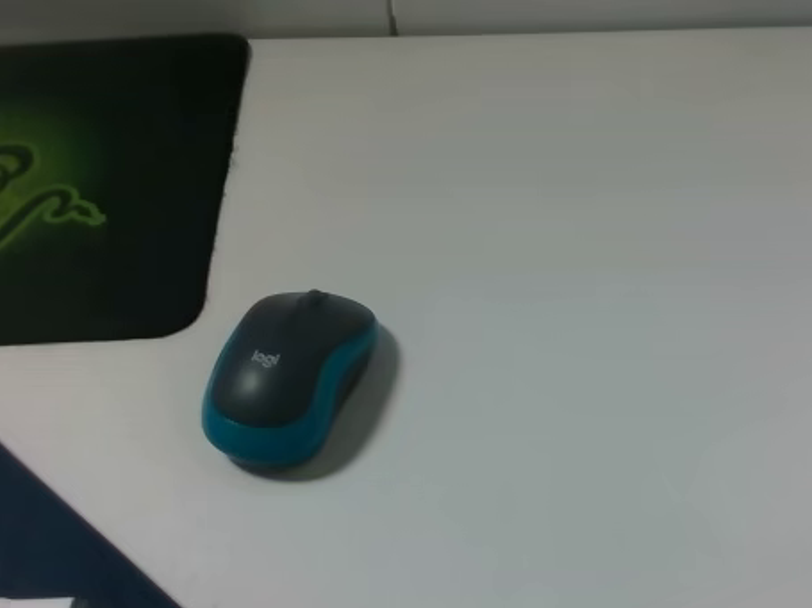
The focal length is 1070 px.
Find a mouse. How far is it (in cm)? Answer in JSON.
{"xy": [290, 375], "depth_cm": 43.1}
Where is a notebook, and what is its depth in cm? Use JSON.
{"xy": [0, 555], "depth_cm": 42.0}
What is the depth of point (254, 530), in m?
0.430
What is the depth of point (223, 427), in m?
0.432
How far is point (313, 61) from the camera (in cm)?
60.5
